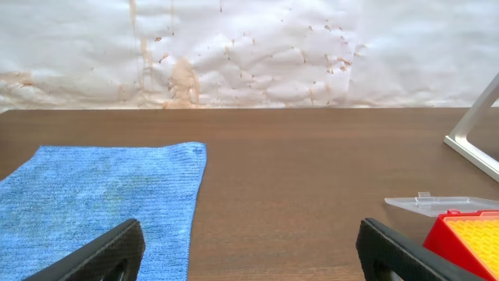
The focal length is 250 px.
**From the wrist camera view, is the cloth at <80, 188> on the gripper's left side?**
yes

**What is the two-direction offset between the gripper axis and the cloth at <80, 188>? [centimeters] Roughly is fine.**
24 centimeters to the left; 14 centimeters down.

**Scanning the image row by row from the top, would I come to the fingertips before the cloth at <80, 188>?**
No.

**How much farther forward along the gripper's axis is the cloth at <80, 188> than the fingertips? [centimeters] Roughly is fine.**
Approx. 20 centimeters.

